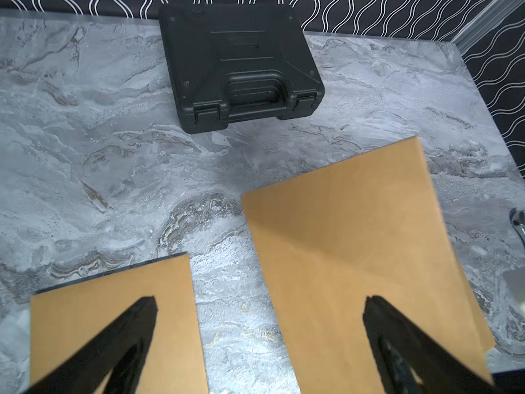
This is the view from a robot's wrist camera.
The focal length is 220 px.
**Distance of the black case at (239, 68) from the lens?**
Depth: 32 centimetres.

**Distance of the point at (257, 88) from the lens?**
Depth: 33 centimetres.

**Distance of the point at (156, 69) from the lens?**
Depth: 36 centimetres.

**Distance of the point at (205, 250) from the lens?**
Depth: 31 centimetres.

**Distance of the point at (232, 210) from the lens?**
Depth: 33 centimetres.

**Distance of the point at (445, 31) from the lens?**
Depth: 56 centimetres.

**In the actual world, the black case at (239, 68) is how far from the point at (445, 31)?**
Best guess: 62 centimetres.

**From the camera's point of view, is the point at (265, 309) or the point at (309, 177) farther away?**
the point at (265, 309)

